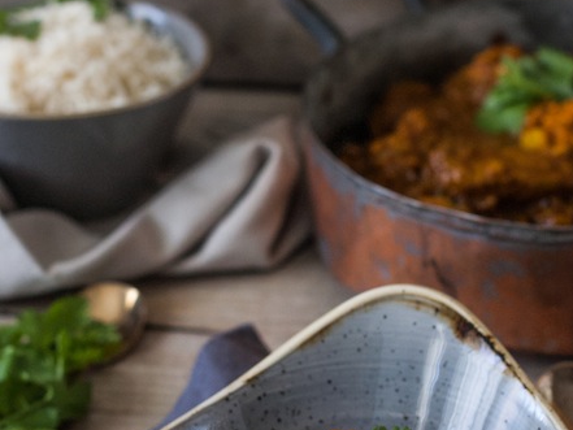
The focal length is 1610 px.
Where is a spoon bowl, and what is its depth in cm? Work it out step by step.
Pixel: (118, 312)
Edges: (103, 282), (134, 346)
Apparent size = √((134 - 103)² + (346 - 282)²) = 71 px
Actual size ≈ 3.4 cm
Distance = focal length · actual size / apparent size = 1610 · 3.4 / 71 = 77.1 cm
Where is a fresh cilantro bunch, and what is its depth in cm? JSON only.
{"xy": [561, 87], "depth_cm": 80.9}
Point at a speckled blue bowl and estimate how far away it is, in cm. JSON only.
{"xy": [360, 391], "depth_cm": 64.4}
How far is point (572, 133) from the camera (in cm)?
78.1
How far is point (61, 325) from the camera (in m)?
0.734
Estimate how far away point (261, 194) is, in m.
0.826
